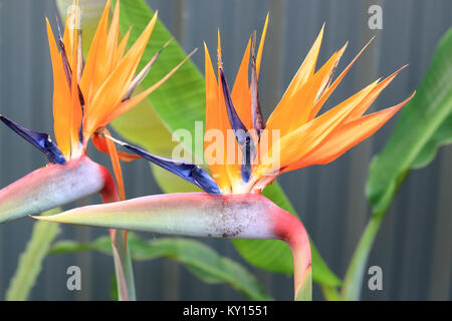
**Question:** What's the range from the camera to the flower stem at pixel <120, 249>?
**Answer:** The flower stem at pixel <120, 249> sits about 44.4 cm away.

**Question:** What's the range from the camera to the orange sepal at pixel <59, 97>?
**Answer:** The orange sepal at pixel <59, 97> sits about 41.4 cm away.

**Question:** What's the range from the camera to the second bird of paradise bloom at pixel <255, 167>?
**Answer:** The second bird of paradise bloom at pixel <255, 167> sits about 39.7 cm away.

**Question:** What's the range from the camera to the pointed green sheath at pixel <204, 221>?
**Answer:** The pointed green sheath at pixel <204, 221> sits about 36.0 cm away.

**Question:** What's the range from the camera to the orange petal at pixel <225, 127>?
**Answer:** The orange petal at pixel <225, 127> sits about 39.5 cm away.

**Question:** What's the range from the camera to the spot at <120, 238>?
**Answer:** The spot at <120, 238> sits about 44.2 cm away.

